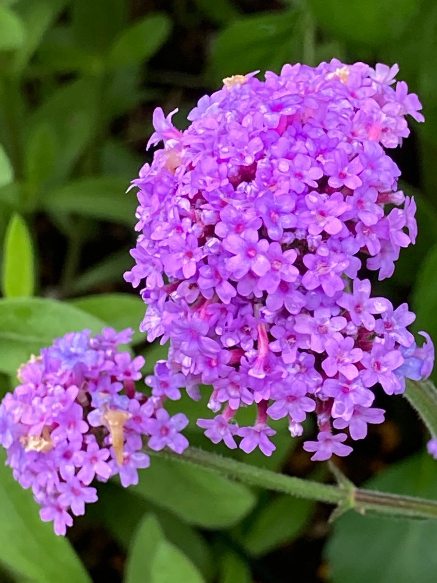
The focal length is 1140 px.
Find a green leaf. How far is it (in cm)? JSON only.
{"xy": [195, 493], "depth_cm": 20.4}
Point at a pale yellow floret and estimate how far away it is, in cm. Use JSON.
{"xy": [116, 430], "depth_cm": 15.3}
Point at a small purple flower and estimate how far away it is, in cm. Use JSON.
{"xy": [363, 304], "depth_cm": 14.0}
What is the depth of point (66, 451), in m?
0.155
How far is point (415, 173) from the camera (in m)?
0.275
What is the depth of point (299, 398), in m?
0.140
